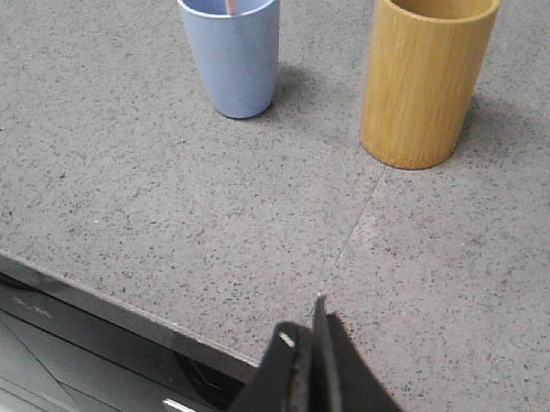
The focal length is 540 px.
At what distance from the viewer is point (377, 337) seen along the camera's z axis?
340 mm

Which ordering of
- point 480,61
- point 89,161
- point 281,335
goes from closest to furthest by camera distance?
point 281,335 → point 480,61 → point 89,161

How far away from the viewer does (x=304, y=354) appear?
96 millimetres

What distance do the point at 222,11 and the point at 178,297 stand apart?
24.4 centimetres

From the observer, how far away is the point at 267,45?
1.406 ft

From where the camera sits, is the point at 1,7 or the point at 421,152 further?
the point at 1,7

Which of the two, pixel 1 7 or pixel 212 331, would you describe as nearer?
pixel 212 331

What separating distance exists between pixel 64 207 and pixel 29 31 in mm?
265

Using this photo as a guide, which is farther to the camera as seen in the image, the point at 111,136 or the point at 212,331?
the point at 111,136

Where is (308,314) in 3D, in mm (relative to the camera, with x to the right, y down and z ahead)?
(22, 71, 353)

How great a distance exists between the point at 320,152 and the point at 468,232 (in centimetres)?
13.6

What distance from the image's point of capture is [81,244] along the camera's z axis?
0.398 m

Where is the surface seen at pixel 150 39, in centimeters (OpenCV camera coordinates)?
(-12.8, -17.2, 57.0)

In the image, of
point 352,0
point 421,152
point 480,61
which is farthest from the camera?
point 352,0

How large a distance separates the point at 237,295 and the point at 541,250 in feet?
0.708

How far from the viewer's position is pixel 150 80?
524 mm

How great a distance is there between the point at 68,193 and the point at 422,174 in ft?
0.913

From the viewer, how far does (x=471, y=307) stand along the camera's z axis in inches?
13.81

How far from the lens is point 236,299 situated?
363mm

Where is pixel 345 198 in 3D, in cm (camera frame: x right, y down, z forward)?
(5.5, -0.6, 41.7)

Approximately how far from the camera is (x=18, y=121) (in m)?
0.492

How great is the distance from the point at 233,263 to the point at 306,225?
63 millimetres

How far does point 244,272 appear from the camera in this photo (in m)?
0.377
